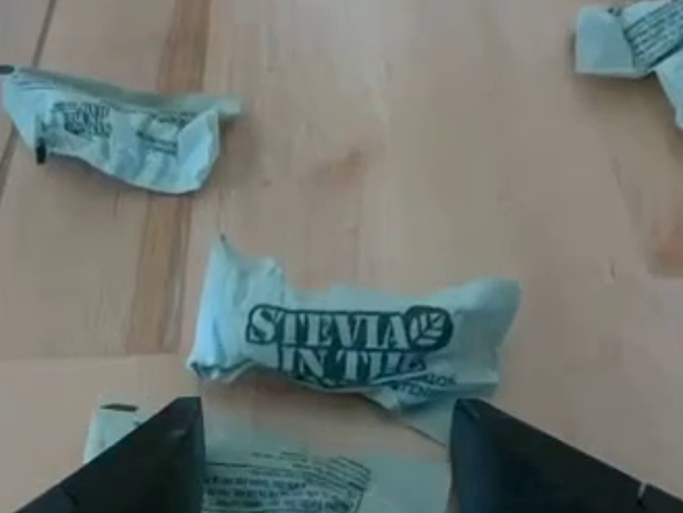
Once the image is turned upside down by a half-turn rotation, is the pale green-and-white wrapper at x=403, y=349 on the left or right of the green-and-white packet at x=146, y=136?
Left.
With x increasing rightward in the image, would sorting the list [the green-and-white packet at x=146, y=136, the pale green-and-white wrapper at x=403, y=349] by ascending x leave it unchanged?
Yes.
